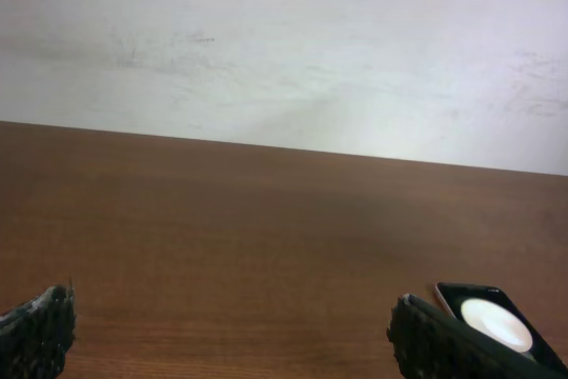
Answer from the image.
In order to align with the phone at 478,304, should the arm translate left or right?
Right
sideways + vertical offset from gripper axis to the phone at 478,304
23.7 centimetres right, 17.8 centimetres down
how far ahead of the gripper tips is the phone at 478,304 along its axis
18.1 centimetres
